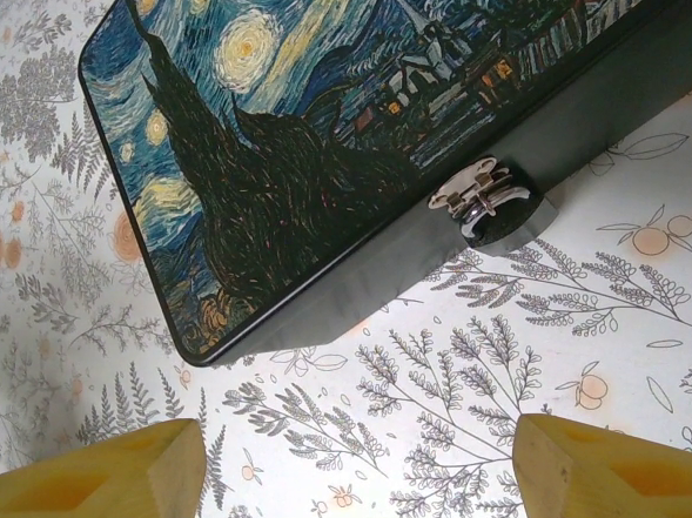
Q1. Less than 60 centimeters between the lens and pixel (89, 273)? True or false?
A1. true

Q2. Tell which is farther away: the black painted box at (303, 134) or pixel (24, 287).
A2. pixel (24, 287)

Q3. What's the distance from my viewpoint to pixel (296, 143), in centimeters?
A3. 15.3 centimeters

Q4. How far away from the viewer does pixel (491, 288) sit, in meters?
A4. 0.201 meters

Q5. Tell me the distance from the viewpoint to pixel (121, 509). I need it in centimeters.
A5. 6.3 centimeters

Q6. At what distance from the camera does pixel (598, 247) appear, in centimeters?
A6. 18.0 centimeters

